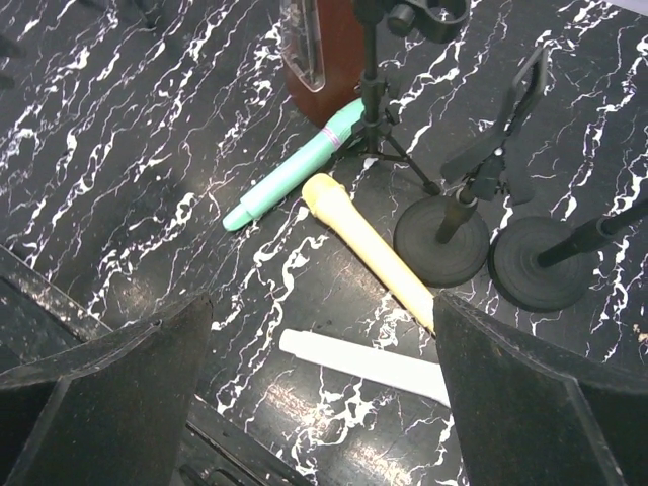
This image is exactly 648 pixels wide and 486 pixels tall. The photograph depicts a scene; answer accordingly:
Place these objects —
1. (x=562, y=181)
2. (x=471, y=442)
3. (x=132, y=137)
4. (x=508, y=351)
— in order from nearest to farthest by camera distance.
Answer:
(x=508, y=351), (x=471, y=442), (x=562, y=181), (x=132, y=137)

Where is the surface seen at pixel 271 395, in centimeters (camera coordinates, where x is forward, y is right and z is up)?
(45.7, -6.1, -17.1)

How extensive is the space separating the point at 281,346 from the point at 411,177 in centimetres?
25.8

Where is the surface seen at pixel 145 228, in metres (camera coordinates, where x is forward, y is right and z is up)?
(0.528, -0.239, 0.025)

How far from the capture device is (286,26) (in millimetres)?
439

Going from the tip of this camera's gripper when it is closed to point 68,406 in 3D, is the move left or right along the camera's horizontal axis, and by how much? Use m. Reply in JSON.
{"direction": "left", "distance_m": 0.042}

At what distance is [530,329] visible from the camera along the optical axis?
438 mm

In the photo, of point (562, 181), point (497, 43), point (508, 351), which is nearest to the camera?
point (508, 351)

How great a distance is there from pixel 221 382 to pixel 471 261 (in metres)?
0.321

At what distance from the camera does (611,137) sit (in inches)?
18.73

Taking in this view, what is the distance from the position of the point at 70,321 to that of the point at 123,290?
0.271 feet

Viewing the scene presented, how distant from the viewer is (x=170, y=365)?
4.31 inches

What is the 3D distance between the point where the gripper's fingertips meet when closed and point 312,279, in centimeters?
33.4

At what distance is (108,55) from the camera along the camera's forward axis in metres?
0.605

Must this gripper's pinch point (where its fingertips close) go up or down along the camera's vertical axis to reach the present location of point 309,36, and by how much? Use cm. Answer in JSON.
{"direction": "up", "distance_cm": 23.7}

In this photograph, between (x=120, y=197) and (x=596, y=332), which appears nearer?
(x=596, y=332)

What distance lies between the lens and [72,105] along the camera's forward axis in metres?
0.591

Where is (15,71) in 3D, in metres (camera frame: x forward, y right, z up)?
(0.621, -0.489, 0.278)

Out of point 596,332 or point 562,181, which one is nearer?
point 596,332

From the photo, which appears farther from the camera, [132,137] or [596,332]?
[132,137]

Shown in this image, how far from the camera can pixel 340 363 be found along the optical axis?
42.7cm

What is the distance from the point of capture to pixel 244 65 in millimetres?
568

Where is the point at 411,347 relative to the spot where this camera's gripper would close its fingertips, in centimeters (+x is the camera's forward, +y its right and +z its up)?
(30.0, 10.0, -9.4)

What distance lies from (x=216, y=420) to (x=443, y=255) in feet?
1.067

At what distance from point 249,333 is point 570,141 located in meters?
0.456

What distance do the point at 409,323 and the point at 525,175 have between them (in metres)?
0.275

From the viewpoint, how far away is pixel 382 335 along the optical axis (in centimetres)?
45.6
